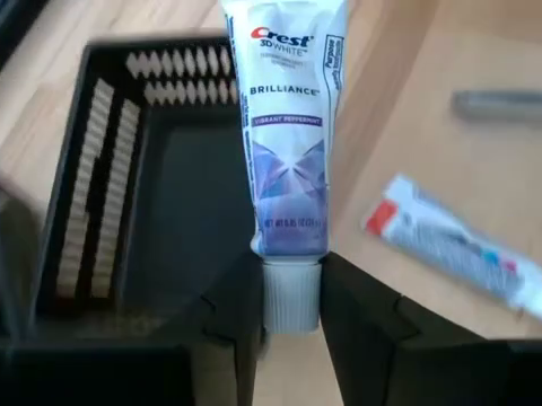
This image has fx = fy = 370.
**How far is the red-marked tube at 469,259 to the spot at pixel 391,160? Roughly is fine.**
7 cm

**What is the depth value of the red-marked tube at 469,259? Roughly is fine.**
18 cm

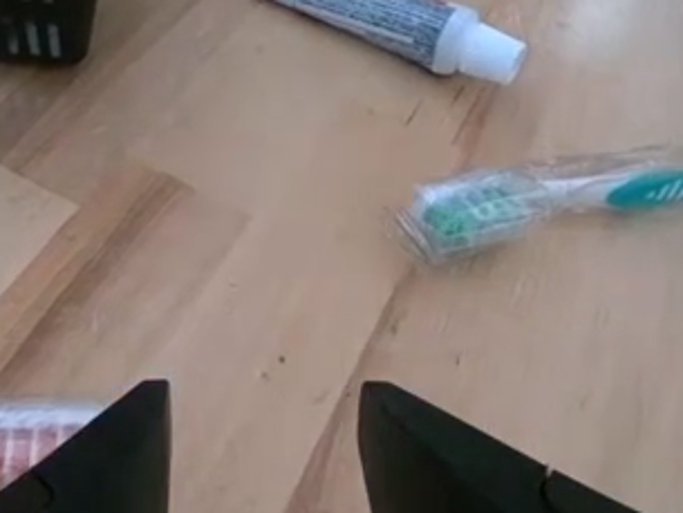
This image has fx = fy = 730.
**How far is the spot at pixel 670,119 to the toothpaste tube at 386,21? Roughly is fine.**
11 cm

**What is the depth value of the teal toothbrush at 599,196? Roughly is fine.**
25 cm

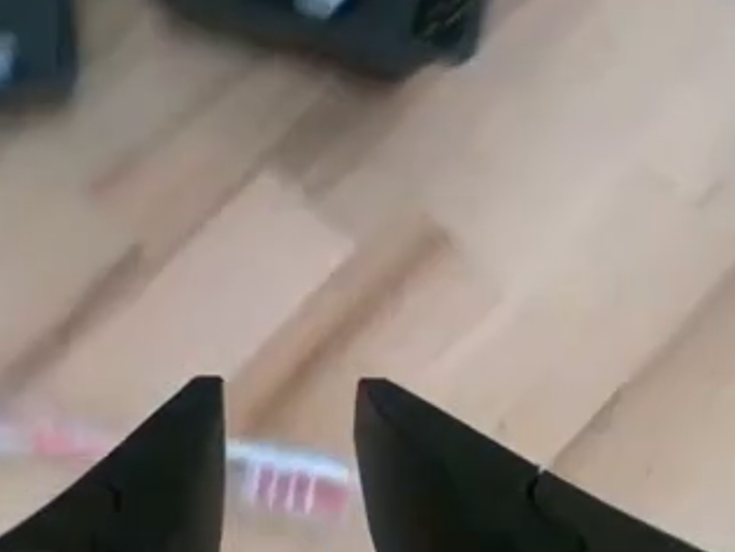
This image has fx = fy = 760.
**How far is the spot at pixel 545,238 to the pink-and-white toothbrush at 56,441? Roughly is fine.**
18 cm

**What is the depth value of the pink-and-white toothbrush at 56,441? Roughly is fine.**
23 cm

